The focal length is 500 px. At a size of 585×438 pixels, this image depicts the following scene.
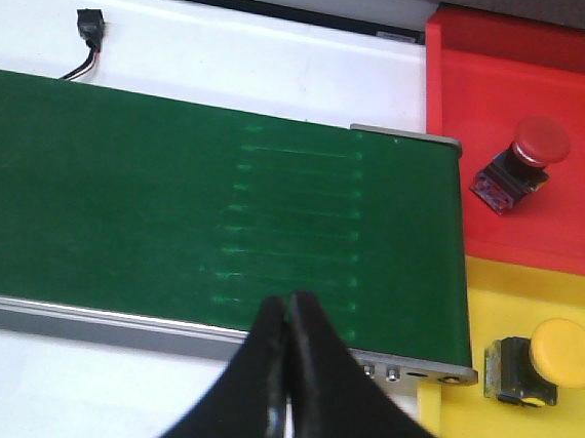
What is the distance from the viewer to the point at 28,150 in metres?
0.306

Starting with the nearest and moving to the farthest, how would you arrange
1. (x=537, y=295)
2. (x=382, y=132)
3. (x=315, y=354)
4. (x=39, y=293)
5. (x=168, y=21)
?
1. (x=315, y=354)
2. (x=39, y=293)
3. (x=382, y=132)
4. (x=537, y=295)
5. (x=168, y=21)

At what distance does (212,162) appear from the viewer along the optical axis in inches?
12.52

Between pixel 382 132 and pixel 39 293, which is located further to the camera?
pixel 382 132

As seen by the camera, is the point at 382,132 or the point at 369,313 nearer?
the point at 369,313

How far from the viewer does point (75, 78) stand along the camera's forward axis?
1.373 ft

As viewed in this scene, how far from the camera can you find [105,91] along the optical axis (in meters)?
0.332

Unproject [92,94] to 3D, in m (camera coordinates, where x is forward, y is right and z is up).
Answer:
(0.329, -0.131, 0.082)

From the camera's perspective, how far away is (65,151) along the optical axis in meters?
0.309

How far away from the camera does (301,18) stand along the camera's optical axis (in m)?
0.488

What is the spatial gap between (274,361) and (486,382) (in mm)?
300

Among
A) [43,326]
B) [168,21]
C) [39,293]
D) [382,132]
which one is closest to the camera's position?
[39,293]

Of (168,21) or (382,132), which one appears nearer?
(382,132)

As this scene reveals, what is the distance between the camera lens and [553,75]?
0.488 meters

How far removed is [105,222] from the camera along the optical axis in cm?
29.2

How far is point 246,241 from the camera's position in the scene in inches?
11.69

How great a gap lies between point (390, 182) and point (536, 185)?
4.85 inches

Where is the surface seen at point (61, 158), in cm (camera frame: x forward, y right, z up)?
(30.7, -14.1, 3.7)

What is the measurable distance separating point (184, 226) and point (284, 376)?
22.0 cm

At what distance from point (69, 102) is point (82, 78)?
10.9 centimetres

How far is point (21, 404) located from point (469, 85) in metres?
0.434

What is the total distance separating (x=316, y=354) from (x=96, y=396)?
0.272 m

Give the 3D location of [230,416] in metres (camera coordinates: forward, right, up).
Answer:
(0.069, -0.008, -0.026)
